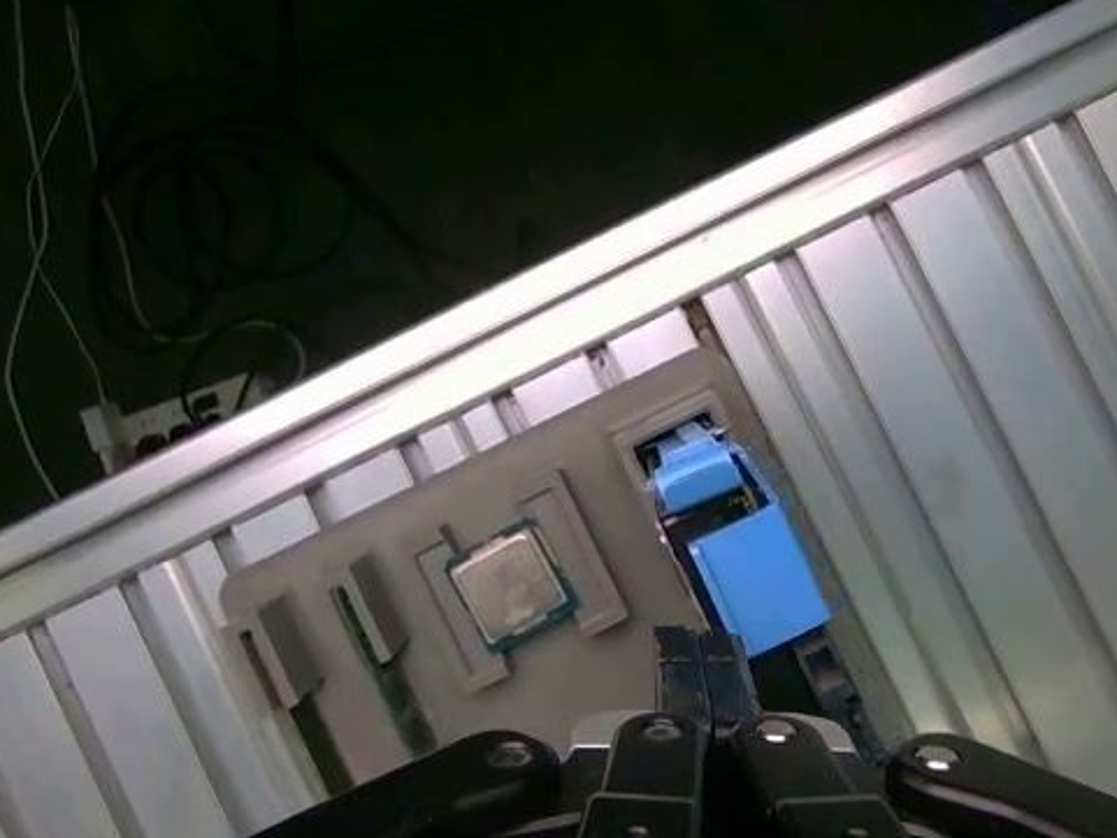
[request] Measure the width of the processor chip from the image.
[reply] 35 millimetres
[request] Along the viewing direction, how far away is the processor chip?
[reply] 326 millimetres
